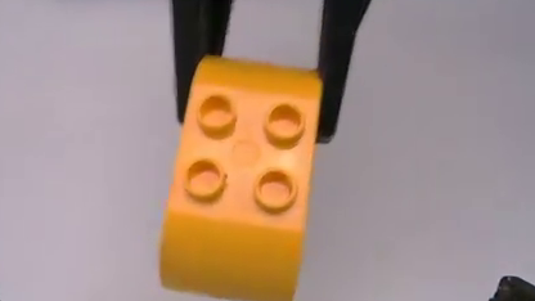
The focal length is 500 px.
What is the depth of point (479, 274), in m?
0.31
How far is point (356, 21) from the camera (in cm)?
12.2
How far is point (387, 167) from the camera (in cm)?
36.6
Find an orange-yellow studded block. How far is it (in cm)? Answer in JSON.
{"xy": [239, 191], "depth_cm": 11.2}
